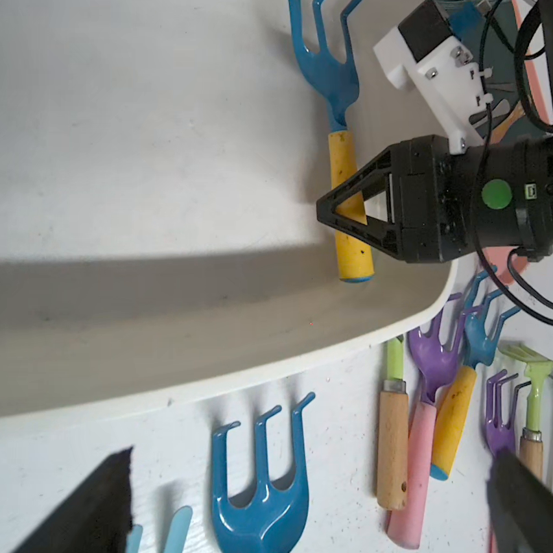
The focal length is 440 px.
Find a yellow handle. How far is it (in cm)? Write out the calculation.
Pixel: (454, 406)
Edges: (434, 477), (466, 366)
Size in the image = √((466 - 434)² + (477 - 366)²) = 116 px
Real size ≈ 10.2 cm
Distance from the camera = focal length × real size / size in the image = 440 × 10.2 / 116 = 38.7 cm
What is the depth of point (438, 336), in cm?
42.0
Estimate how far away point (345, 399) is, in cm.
34.2
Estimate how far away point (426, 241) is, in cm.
25.4
